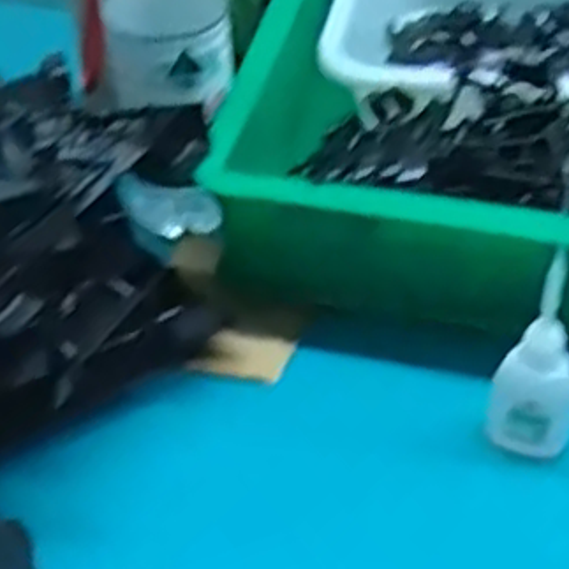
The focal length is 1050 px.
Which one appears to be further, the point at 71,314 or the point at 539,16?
the point at 539,16

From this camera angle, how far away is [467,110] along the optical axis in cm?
54.7

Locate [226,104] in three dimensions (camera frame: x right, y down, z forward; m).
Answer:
(-0.030, -0.092, 0.532)

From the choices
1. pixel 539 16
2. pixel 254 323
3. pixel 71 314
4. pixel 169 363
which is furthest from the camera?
pixel 539 16

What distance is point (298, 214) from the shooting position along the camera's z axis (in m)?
0.489

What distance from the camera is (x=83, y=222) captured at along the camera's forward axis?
0.477 meters

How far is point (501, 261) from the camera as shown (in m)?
0.477

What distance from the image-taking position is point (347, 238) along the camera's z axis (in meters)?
0.499

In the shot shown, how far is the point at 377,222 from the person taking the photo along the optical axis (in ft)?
1.581

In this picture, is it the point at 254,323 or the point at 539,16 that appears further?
the point at 539,16

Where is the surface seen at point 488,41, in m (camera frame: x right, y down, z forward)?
(0.128, -0.152, 0.662)

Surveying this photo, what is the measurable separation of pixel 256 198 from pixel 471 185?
0.332 feet

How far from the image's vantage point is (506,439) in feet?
1.519

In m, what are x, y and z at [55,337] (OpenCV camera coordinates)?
(-0.099, 0.023, 0.448)

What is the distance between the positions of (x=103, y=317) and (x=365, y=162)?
0.150 m

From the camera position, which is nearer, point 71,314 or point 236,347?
point 71,314

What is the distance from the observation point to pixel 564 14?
2.196ft

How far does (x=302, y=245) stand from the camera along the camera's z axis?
0.508 m

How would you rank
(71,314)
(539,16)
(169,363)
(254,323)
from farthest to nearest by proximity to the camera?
(539,16), (254,323), (169,363), (71,314)

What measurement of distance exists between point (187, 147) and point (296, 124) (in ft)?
0.421

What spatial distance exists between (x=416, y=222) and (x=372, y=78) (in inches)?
5.71

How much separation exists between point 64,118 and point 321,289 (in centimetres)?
19.0
